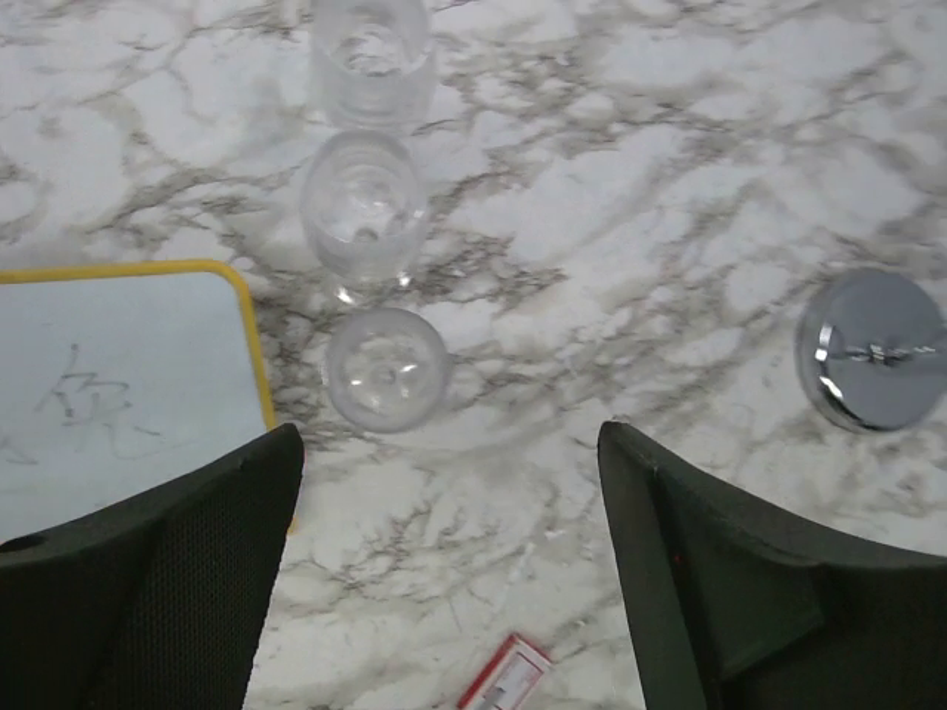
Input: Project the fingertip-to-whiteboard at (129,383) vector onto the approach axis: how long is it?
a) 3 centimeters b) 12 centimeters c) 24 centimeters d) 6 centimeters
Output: b) 12 centimeters
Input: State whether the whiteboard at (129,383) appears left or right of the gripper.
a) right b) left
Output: b) left
